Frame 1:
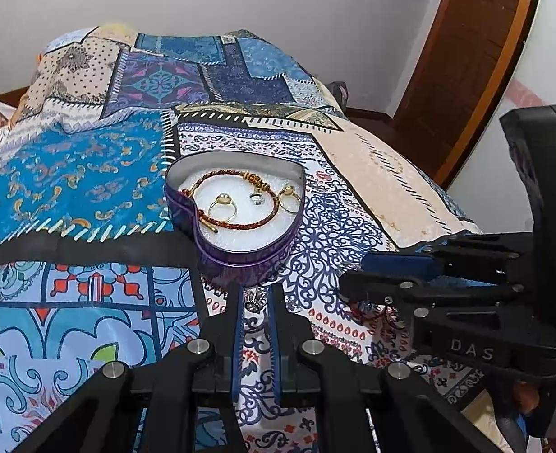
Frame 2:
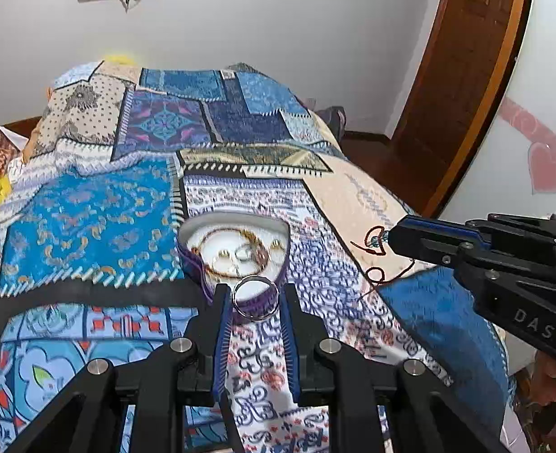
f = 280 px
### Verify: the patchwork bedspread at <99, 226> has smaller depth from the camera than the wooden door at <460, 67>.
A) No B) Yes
B

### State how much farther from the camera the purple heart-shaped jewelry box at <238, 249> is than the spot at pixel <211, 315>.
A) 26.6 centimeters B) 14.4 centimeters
B

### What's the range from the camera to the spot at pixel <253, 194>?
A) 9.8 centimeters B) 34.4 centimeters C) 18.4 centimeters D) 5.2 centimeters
B

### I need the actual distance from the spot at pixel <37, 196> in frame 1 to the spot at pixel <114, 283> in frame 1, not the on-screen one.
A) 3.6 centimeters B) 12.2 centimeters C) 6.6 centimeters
B

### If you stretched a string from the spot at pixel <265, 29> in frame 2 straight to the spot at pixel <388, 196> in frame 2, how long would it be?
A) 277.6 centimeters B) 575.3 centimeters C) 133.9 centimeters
C

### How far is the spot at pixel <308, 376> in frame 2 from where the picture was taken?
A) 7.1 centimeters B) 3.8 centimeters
A

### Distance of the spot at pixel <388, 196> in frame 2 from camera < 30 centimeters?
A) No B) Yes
A

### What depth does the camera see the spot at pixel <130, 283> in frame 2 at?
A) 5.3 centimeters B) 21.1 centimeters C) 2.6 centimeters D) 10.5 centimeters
B

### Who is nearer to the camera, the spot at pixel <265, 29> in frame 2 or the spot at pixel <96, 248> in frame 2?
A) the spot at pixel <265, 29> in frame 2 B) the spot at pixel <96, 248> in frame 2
B

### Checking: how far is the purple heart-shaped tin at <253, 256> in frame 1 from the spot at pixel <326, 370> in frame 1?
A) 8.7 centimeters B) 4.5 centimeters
A

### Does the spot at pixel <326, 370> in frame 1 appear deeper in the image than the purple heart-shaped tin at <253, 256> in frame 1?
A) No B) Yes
A

